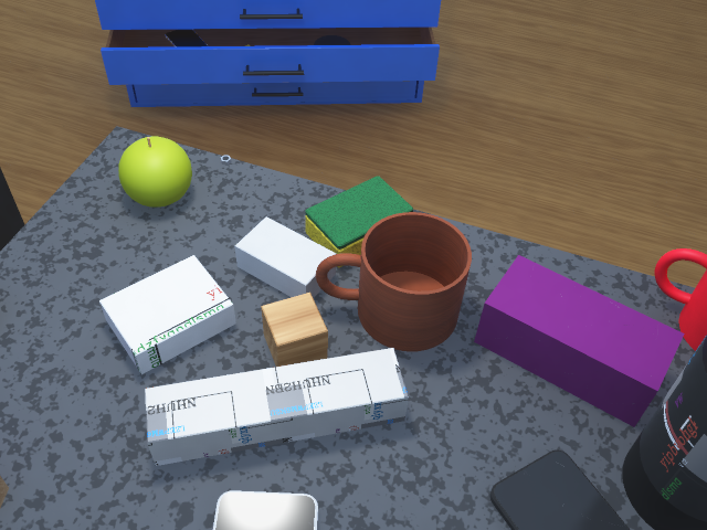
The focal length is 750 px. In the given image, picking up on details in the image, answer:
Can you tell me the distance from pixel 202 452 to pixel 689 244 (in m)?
1.698

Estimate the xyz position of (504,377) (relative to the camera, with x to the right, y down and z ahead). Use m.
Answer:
(0.124, 0.092, 0.612)

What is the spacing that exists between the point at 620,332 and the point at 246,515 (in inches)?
12.28

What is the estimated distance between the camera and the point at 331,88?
7.226 feet

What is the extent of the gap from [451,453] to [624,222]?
1563 millimetres

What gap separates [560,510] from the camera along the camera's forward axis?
1.742ft

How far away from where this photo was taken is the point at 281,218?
72.3 centimetres

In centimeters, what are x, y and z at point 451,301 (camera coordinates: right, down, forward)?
(7.7, 2.9, 59.0)

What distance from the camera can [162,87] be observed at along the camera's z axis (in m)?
2.158

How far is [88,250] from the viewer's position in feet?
2.254

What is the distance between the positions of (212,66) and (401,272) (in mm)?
1323

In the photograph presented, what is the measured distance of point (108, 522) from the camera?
20.54 inches

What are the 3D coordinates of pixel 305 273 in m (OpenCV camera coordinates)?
(-0.041, 0.007, 0.639)

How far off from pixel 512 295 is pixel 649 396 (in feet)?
0.414

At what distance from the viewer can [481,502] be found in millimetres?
541

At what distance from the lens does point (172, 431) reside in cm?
52.9

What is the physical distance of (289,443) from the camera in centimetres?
56.7
